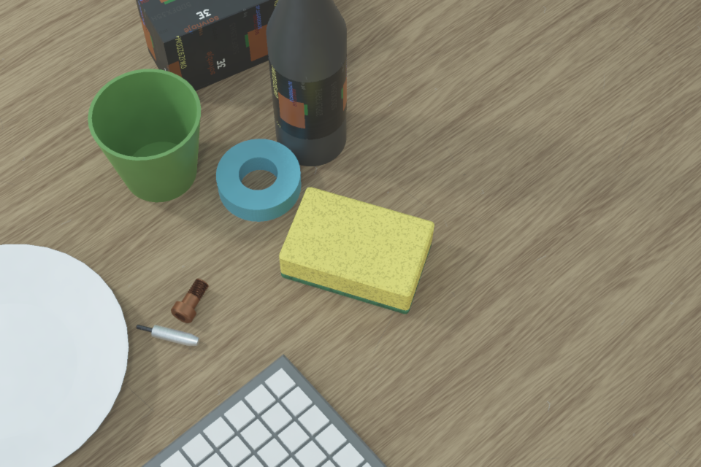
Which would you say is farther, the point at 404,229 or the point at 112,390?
the point at 404,229

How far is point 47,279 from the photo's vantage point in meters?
0.823

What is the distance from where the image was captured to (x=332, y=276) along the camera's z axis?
2.655ft

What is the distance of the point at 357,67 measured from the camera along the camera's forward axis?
944mm

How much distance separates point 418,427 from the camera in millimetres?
780

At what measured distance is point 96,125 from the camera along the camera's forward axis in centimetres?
82.1

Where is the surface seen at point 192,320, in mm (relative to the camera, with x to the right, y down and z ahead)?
(-121, 67, 813)

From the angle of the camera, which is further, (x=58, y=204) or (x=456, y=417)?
(x=58, y=204)

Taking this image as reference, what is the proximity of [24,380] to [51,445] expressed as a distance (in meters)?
0.063

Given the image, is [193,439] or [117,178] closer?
[193,439]

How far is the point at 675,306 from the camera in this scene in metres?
0.830

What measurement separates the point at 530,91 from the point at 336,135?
186 mm

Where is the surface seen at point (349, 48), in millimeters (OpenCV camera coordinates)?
(-1, -167, 955)

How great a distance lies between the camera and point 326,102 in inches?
32.28

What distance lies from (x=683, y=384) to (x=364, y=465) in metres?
0.251

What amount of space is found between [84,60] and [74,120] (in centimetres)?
6.5

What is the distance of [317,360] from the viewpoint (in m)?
0.806
